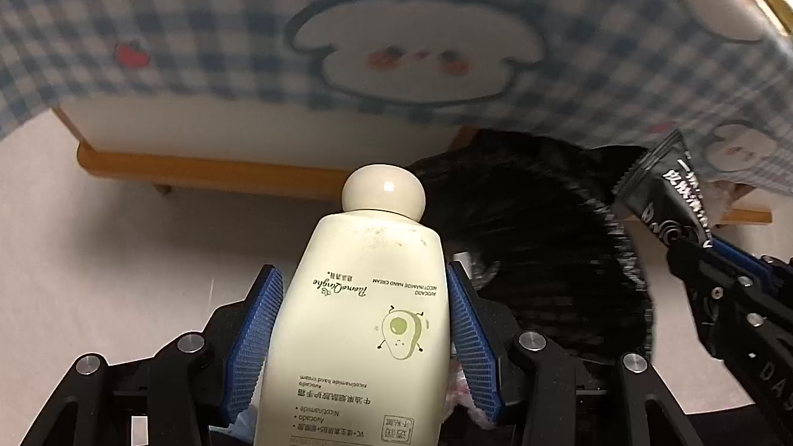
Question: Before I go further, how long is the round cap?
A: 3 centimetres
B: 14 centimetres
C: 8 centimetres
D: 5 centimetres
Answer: A: 3 centimetres

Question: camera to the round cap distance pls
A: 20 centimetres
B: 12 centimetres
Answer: B: 12 centimetres

